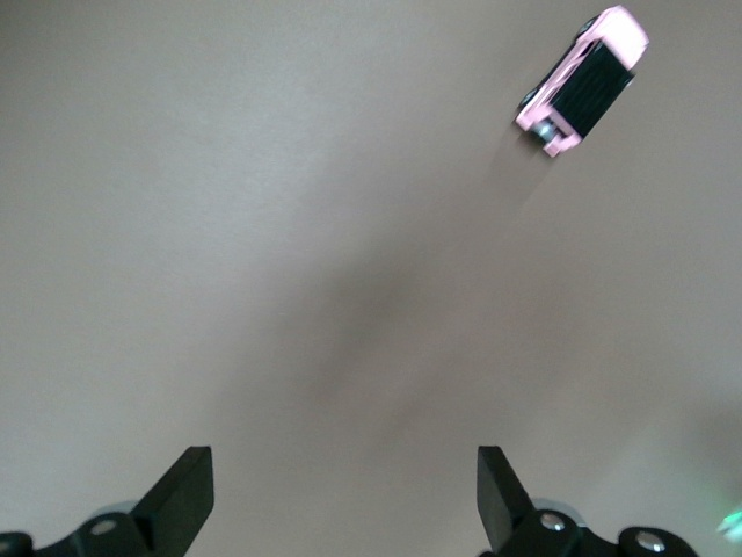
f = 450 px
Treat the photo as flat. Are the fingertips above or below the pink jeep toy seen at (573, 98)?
Below
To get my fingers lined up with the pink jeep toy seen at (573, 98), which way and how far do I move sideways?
Right by 165mm
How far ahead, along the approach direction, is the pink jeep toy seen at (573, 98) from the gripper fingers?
203mm
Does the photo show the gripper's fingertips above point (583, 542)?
Yes
